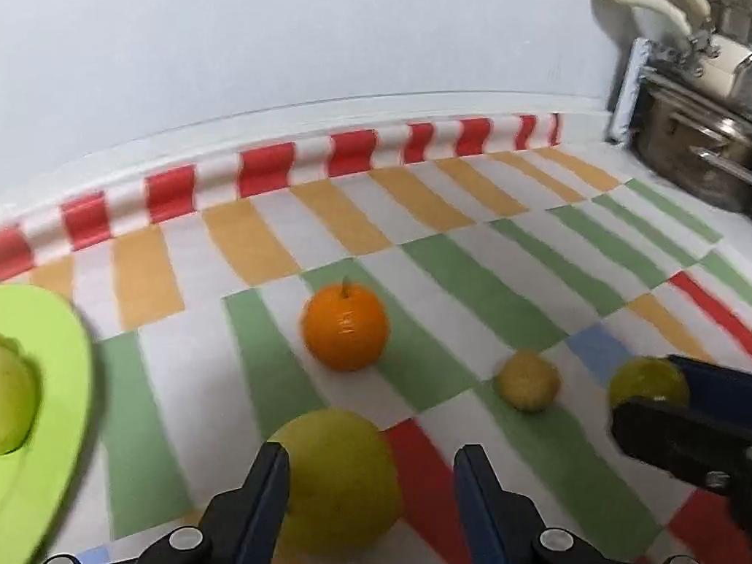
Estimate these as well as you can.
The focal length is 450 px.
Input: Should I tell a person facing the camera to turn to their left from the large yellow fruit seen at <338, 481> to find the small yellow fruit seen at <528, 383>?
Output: Yes.
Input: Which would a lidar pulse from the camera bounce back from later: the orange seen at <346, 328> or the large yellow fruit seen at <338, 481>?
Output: The orange.
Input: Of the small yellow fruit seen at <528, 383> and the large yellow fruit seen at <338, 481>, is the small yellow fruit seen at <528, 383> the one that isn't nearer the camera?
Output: Yes.
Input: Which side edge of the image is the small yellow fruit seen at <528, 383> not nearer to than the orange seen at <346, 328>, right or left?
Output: Left.
